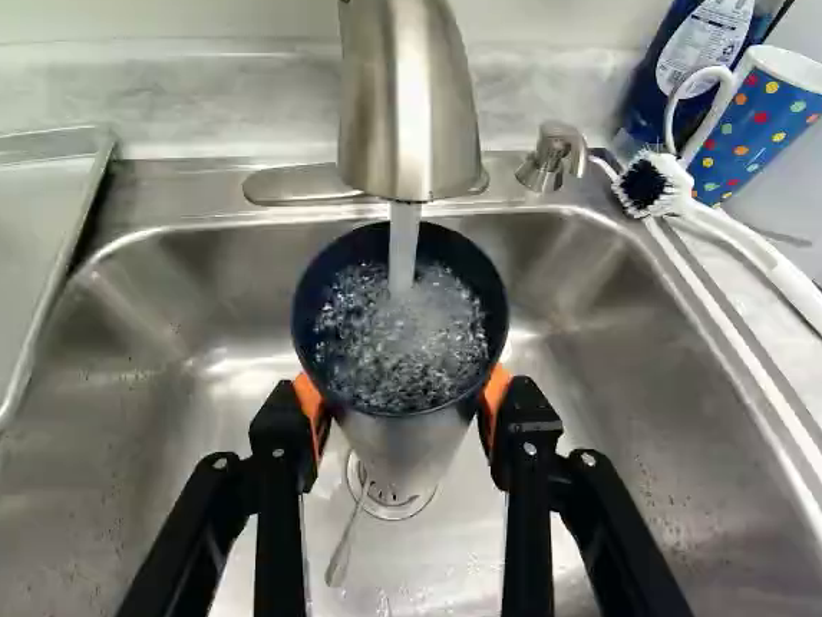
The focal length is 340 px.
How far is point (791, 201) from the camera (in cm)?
37.3
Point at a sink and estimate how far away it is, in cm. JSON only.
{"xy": [144, 419], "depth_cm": 35.0}
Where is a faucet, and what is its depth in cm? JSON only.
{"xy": [408, 88], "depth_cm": 10.8}
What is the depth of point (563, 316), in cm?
46.1
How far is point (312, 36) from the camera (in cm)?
34.1
